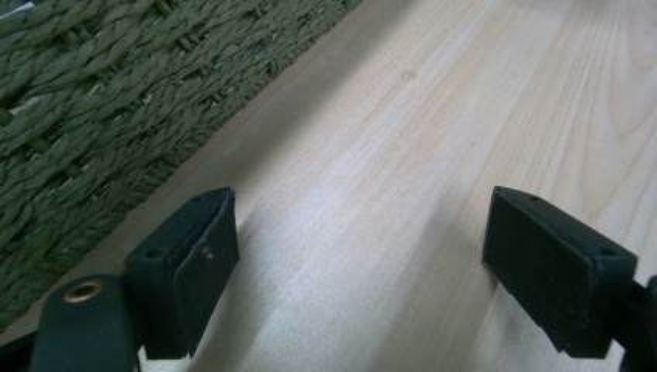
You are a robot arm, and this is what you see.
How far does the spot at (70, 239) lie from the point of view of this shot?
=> The spot at (70, 239) lies at roughly 10.1 cm from the camera.
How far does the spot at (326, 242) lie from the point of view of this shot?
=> The spot at (326, 242) lies at roughly 11.2 cm from the camera.
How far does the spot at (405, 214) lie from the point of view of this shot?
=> The spot at (405, 214) lies at roughly 11.6 cm from the camera.
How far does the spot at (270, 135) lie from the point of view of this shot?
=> The spot at (270, 135) lies at roughly 13.2 cm from the camera.
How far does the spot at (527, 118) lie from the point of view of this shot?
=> The spot at (527, 118) lies at roughly 13.3 cm from the camera.
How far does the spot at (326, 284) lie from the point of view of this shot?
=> The spot at (326, 284) lies at roughly 10.5 cm from the camera.
